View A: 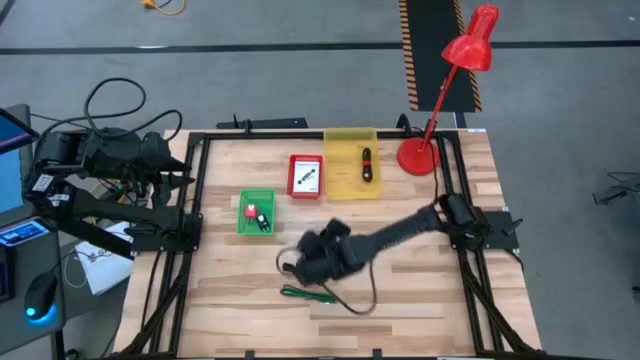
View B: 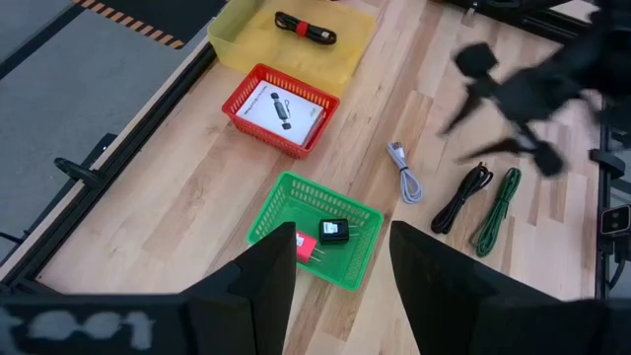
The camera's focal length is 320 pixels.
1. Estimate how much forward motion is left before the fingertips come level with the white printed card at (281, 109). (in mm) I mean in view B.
422 mm
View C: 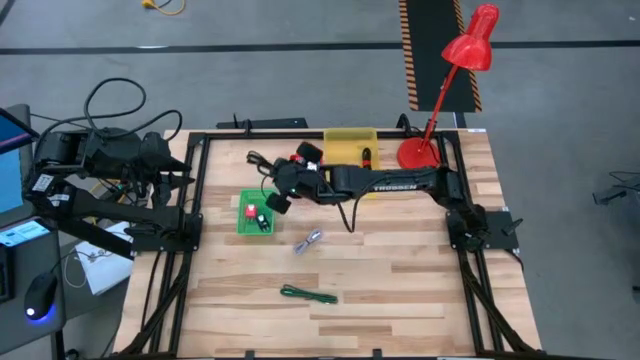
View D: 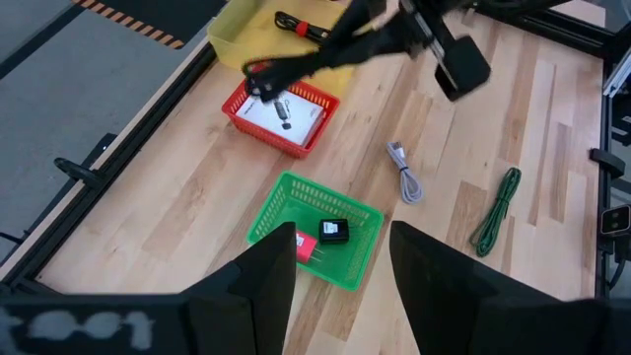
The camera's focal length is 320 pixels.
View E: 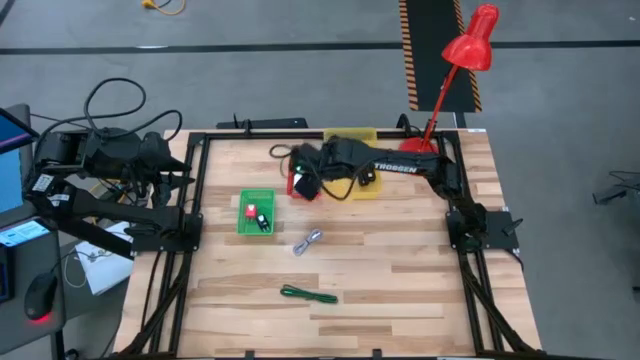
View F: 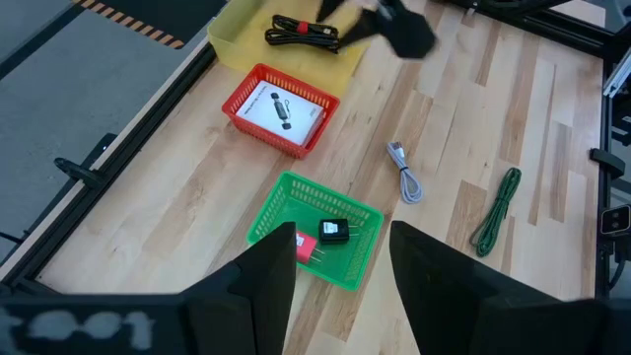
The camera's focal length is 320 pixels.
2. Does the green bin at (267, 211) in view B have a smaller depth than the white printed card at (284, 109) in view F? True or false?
True
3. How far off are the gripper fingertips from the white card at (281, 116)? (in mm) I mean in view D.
421 mm
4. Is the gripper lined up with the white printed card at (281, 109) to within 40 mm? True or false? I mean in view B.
False
